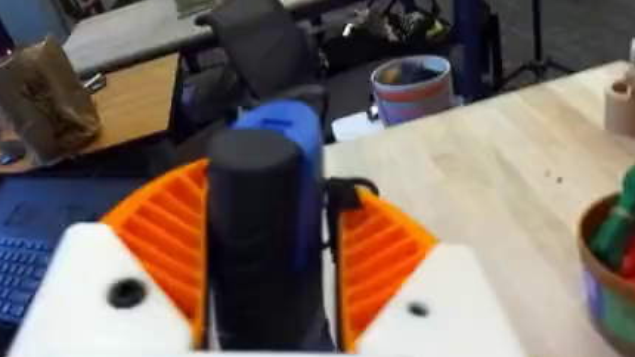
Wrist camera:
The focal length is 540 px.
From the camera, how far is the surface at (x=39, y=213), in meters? about 0.903 meters
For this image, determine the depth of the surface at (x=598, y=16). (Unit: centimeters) about 309.7 centimeters
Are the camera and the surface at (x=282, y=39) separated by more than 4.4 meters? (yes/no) no
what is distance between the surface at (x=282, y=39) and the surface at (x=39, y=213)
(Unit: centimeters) about 112.3 centimeters
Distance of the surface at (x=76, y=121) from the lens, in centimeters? about 136.6 centimeters
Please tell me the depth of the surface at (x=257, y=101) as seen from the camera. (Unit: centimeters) about 159.2 centimeters
